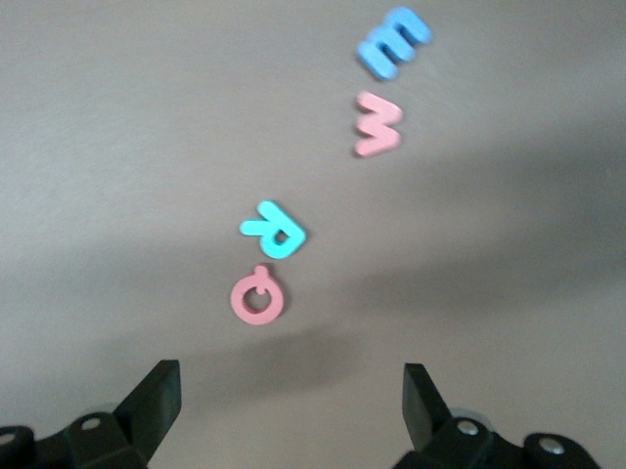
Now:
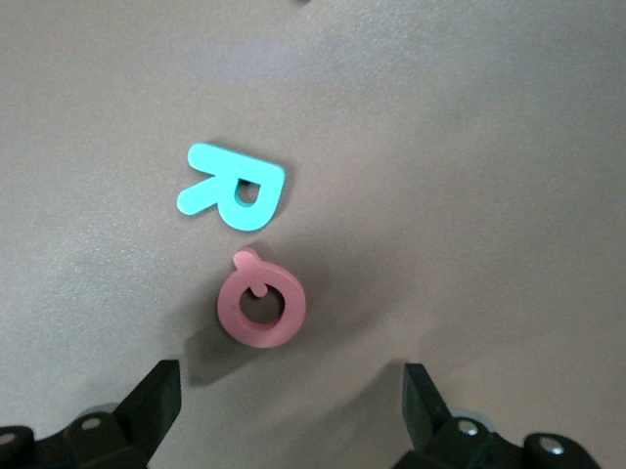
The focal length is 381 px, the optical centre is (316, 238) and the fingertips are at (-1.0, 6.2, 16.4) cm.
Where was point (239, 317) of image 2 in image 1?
[241, 301]
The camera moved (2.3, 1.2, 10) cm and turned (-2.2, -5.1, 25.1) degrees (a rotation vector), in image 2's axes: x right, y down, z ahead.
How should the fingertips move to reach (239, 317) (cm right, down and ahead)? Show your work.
Same point in image 1: (241, 301)
Lens distortion: small
With the camera's turn undone = (241, 301) rotated by (2.2, 5.1, -25.1) degrees = (305, 304)
Shift in x = 305 − 239 = 66 px
Pixels from centre = 305 − 316 = -11 px
Depth = (focal length × move right − pixels from centre × move ahead) ÷ shift = (381 × 2.3 − (-11) × 10) ÷ 66 = (876.3 − (-110)) ÷ 66 = 986.3 ÷ 66 = 14.9 cm
Right of the camera = (x − centre x) × depth ÷ focal length = (239 − 316) × 14.9 ÷ 381 = -3.0 cm
Down from the camera = (y − centre y) × depth ÷ focal length = (317 − 238) × 14.9 ÷ 381 = 3.1 cm
From the fingertips = (right, down, depth) − fingertips = (-3.0, 3.1, 14.9) − (-1.0, 6.2, 16.4) = (-2.0, -3.1, -1.5) cm
If I closed now, would that point be between the fingertips? no
